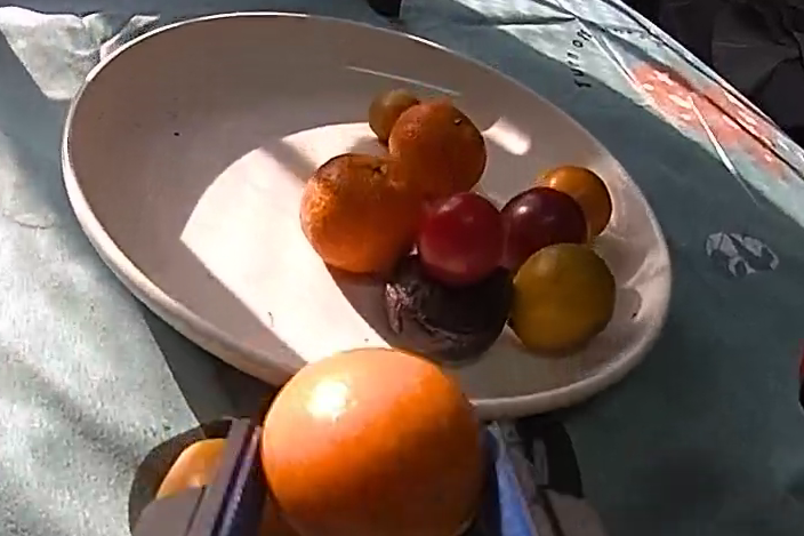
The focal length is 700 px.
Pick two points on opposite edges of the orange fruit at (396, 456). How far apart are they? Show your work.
Actual size ≈ 3.5 cm
Opposite edges: (262, 456), (481, 456)
Size in the image = 481 - 262 = 219 px
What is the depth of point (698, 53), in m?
1.059
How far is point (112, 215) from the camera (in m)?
0.231
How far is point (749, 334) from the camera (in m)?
0.306
